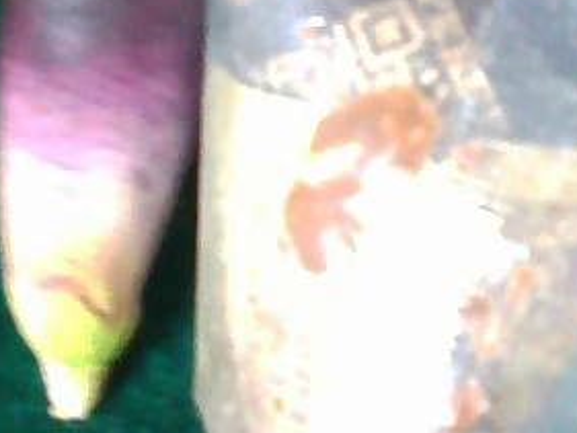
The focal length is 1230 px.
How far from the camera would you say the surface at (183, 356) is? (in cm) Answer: 27.2 cm.
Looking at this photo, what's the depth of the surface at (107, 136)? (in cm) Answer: 22.1 cm.
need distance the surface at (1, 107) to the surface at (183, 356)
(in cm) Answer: 7.3 cm.
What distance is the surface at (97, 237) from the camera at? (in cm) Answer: 23.4 cm.
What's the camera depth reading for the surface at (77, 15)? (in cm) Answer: 21.0 cm.
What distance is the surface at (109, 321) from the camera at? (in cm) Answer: 24.7 cm.
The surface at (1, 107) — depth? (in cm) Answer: 23.0 cm.
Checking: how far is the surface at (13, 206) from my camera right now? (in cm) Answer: 23.5 cm.
